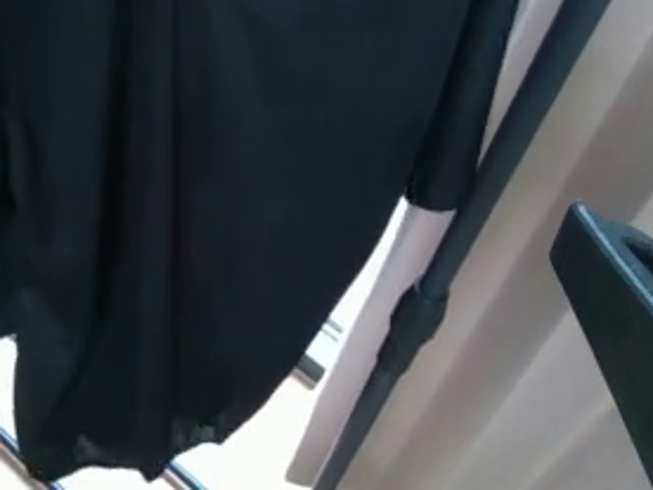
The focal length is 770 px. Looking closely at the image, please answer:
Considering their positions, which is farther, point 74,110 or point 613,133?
point 613,133

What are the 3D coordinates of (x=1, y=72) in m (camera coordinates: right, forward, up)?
(-0.194, 0.436, 0.104)

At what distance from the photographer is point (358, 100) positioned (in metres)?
0.542

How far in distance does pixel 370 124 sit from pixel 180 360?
28.4 centimetres

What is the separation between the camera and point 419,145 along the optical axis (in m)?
0.611

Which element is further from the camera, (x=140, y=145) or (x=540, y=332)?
(x=540, y=332)

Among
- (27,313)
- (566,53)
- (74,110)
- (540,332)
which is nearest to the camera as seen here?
(566,53)

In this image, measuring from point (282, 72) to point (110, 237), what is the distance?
7.03 inches

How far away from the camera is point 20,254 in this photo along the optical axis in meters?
0.528

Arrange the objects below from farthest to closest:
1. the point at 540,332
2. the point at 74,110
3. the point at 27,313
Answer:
the point at 540,332 > the point at 27,313 > the point at 74,110

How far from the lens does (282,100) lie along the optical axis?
51.5 cm

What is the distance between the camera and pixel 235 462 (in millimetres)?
1309

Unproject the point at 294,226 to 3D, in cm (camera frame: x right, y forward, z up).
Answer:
(-2.6, 60.7, 1.4)

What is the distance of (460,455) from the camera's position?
0.966 metres

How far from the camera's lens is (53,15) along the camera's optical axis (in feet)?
1.380

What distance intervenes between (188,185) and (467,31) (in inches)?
8.65

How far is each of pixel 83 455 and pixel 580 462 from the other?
55.0cm

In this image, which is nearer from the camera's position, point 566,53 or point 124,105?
point 566,53

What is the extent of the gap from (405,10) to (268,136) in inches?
4.75

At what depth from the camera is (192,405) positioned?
0.744 meters

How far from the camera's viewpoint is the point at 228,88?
0.493 meters

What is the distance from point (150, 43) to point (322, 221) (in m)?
0.227

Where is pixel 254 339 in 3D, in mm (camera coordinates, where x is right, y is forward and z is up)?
(-67, 702, -89)
